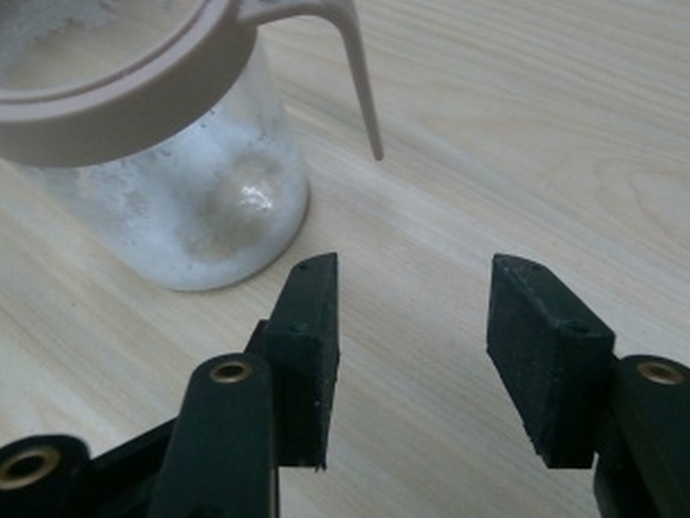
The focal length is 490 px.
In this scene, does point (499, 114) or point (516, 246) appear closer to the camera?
point (516, 246)

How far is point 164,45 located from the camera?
10.7 cm

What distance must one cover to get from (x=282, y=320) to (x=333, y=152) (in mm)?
141

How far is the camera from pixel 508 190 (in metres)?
0.188

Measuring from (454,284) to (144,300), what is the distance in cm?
11.6

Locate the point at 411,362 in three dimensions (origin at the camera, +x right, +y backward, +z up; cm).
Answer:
(2.3, -16.1, -3.5)

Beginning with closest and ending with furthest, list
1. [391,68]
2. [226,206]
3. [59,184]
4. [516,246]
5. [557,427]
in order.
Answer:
[557,427]
[59,184]
[226,206]
[516,246]
[391,68]

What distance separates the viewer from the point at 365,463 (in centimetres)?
14.9

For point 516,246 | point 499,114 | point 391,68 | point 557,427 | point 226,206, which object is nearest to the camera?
point 557,427

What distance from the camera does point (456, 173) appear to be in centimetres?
19.5

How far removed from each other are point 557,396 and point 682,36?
0.225 m

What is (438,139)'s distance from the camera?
204mm

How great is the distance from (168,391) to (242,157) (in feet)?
0.277

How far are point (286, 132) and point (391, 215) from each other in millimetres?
52

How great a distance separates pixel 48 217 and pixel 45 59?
0.298 feet

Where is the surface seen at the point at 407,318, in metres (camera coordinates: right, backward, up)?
(0.022, -0.169, -0.021)

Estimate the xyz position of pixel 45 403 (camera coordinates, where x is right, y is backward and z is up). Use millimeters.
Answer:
(-103, -173, -50)

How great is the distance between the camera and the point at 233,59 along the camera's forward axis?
120 mm

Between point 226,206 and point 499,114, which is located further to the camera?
point 499,114

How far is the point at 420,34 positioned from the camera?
0.774 feet

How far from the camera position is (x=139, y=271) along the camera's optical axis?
179 millimetres

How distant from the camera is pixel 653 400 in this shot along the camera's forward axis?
61mm

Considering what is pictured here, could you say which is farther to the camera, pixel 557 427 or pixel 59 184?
pixel 59 184
